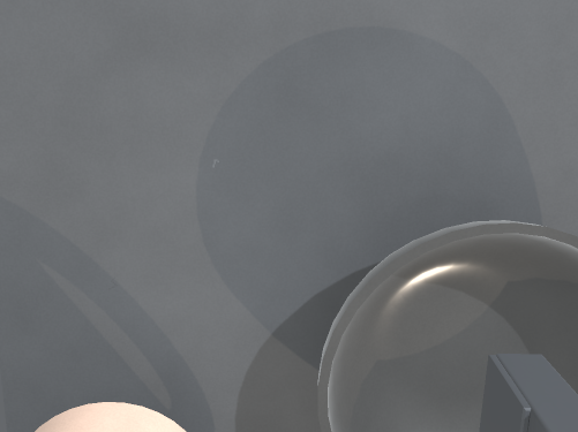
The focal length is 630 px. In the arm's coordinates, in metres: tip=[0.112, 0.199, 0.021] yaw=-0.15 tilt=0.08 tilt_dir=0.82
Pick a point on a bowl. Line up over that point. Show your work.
Bowl: pixel (480, 312)
Going straight down, the gripper lands at: (231, 231)
Error right in the image ≈ 0.085 m
Error up in the image ≈ -0.029 m
Image right, in the arm's axes = (cos(yaw), sin(yaw)) = (cos(-0.15), sin(-0.15)) = (0.989, -0.149)
Image up, in the arm's axes = (-sin(yaw), cos(yaw)) = (0.149, 0.989)
Move = error right × image right + error up × image up = 0.085 × (0.989, -0.149) + (-0.029) × (0.149, 0.989) = (0.080, -0.041) m
Target = tip + move = (0.112, 0.199) + (0.080, -0.041) = (0.192, 0.158) m
Distance to move = √(0.080² + (-0.041)²) = 0.090 m
Lined up already (within 0.02 m)? 0.090 ≥ 0.02, so no
